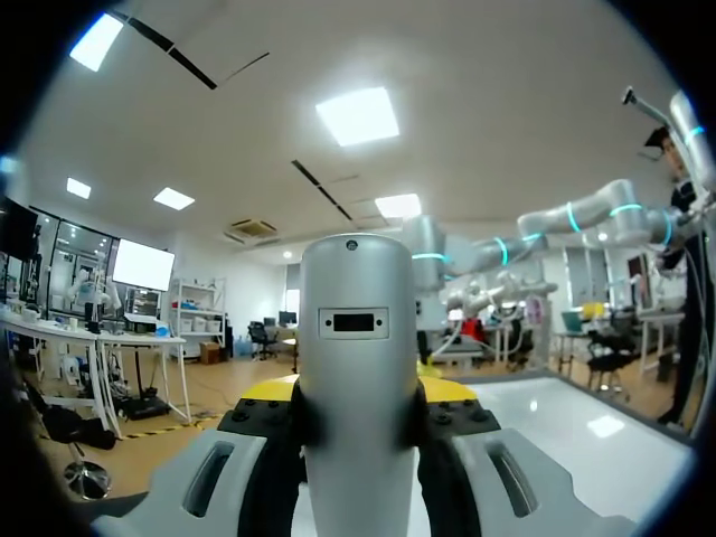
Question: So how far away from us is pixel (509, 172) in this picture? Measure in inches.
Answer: 92.3in

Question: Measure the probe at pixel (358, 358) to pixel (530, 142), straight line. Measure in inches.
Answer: 111.7in

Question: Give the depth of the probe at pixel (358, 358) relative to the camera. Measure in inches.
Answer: 3.1in

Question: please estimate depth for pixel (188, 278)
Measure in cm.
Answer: 379.8cm

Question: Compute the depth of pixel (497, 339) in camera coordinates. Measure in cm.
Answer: 390.2cm

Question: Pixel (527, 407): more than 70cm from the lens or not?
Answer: no

